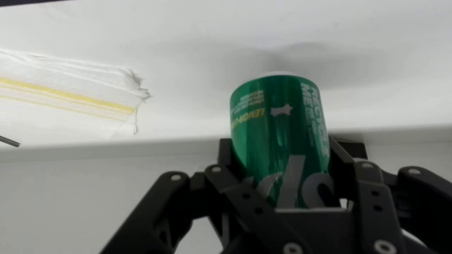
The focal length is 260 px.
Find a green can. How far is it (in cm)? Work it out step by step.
Position in the image: (278, 128)
Endpoints: (232, 146), (327, 136)
Apparent size = √((327 − 232)² + (146 − 136)²) = 96 px
Real size ≈ 5.2 cm
Depth = focal length × real size ÷ apparent size = 260 × 5.2 ÷ 96 = 14.1 cm
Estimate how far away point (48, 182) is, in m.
0.441
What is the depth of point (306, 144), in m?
0.130
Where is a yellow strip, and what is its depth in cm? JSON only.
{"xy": [74, 96], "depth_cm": 23.7}
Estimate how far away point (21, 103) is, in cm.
24.7
